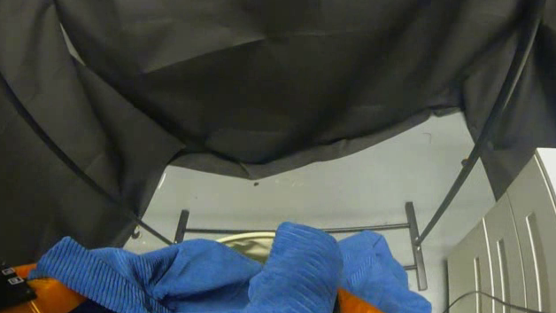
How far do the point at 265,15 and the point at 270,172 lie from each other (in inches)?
25.72

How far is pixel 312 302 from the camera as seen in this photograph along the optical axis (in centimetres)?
11.0

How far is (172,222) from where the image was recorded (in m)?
1.081

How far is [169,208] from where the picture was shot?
1.132m

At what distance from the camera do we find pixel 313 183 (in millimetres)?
1051

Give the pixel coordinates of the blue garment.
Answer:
(212, 296)

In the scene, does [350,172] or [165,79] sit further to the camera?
[350,172]

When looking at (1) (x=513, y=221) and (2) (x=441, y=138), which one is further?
(2) (x=441, y=138)

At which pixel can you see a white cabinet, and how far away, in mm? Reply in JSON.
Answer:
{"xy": [521, 274], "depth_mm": 283}

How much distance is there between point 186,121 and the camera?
0.963 meters

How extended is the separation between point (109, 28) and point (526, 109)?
4.780 feet

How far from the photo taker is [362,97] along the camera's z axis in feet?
3.002

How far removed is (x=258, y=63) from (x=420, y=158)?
28.83 inches

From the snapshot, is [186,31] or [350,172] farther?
[350,172]

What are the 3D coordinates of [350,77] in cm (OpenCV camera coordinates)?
(22.3, -28.7, 85.2)

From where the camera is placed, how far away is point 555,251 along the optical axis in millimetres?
209

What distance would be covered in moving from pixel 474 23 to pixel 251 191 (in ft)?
3.512

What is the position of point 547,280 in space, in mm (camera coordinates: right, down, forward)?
(346, 188, 207)

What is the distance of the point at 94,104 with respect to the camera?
85.9 cm
